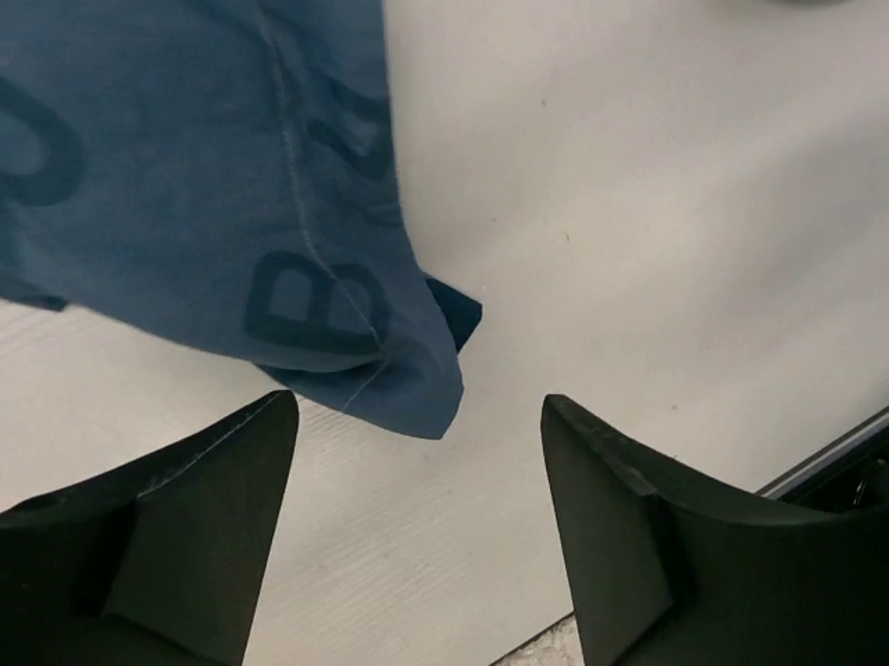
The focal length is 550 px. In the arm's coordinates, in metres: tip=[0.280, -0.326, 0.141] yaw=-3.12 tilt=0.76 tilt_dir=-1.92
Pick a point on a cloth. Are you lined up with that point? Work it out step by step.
Cloth: at (199, 188)
Spot straight below the gripper: (366, 353)
Error right in the image ≈ -0.058 m
Error up in the image ≈ 0.062 m
Image right, in the arm's axes = (cos(yaw), sin(yaw)) = (cos(-3.12), sin(-3.12)) = (-1.000, -0.022)
Image up, in the arm's axes = (-sin(yaw), cos(yaw)) = (0.022, -1.000)
Move = error right · image right + error up · image up = -0.058 · (-1.000, -0.022) + 0.062 · (0.022, -1.000) = (0.059, -0.061) m
Target = tip + move = (0.280, -0.326) + (0.059, -0.061) = (0.339, -0.387) m
Distance to move = √(0.059² + (-0.061)²) = 0.085 m
Lined up (within 0.02 m)? 0.085 ≥ 0.02, so no
